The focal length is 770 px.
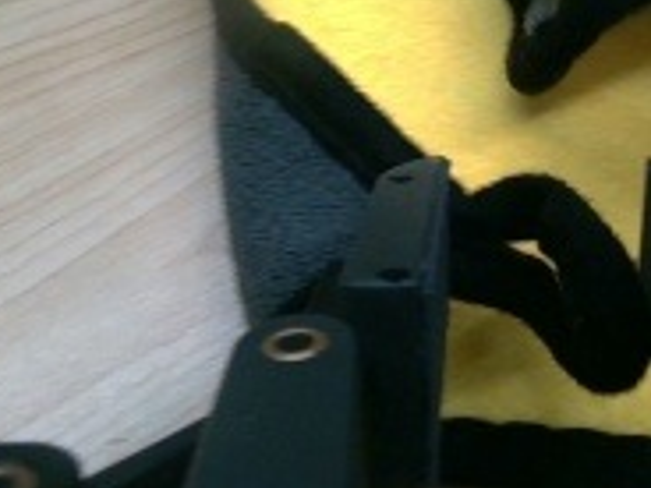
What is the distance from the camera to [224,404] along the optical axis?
64 mm

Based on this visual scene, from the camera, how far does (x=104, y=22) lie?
163 mm

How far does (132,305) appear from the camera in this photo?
0.436 feet

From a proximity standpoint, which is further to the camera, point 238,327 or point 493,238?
point 238,327

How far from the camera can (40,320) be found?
5.21 inches

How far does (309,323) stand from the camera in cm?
7.3

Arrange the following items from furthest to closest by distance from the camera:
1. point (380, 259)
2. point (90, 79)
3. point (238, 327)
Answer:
point (90, 79) → point (238, 327) → point (380, 259)

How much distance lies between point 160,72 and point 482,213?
0.083 meters

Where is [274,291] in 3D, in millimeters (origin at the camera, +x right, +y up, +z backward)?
(-6, -6, -105)

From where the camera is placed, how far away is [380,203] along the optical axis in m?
0.087

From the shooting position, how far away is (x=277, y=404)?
63 millimetres

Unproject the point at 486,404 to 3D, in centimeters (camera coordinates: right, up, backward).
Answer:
(2.2, -2.2, -10.3)

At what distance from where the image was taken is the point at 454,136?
0.139m

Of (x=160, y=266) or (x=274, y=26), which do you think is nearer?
(x=274, y=26)

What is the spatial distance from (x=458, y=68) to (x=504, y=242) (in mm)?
60

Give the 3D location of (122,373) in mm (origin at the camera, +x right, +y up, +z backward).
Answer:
(-30, -19, -128)

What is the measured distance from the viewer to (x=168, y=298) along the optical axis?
0.133 meters

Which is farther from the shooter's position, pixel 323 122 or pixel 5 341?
pixel 5 341

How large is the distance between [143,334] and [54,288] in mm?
17

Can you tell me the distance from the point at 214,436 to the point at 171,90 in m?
0.105

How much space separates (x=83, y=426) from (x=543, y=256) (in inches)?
2.86

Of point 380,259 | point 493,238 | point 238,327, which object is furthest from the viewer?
point 238,327

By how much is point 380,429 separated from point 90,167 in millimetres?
91
